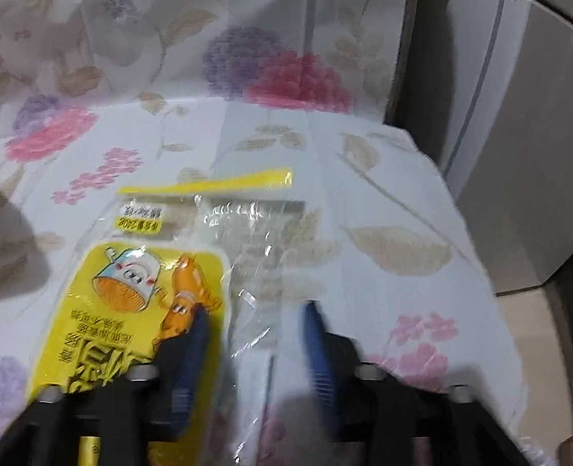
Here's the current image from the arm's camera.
1. From the camera, how far is the surface at (x=36, y=196)? Give it in mm.
177 mm
2. Estimate the true distance between the surface at (x=237, y=152) and the surface at (x=468, y=219). Give it in mm.
374 mm
3. Depth to the surface at (x=169, y=220), please. Give it in mm.
169 mm
